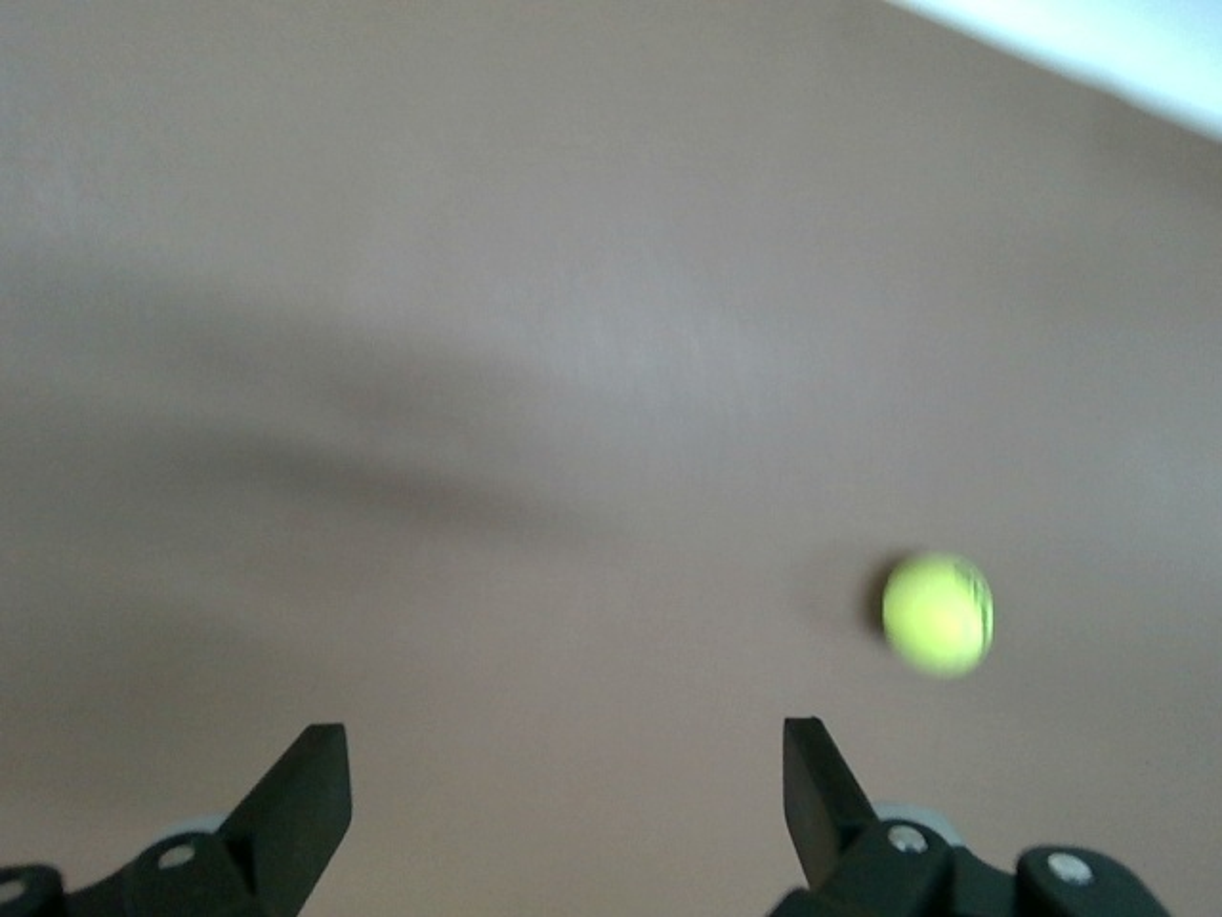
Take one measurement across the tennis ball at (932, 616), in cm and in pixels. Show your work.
Physical size ≈ 6.4 cm
Edges: (883, 616), (991, 616)
Size in pixels = 991 − 883 = 108 px
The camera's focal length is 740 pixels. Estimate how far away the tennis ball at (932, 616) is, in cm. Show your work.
Distance from the camera = focal length × physical size / size in pixels = 740 × 6.4 / 108 = 43.9 cm
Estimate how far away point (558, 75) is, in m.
0.424
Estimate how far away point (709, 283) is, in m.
0.452
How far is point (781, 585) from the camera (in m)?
0.488
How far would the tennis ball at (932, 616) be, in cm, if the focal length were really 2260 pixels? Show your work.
Distance from the camera = focal length × physical size / size in pixels = 2260 × 6.4 / 108 = 133.9 cm
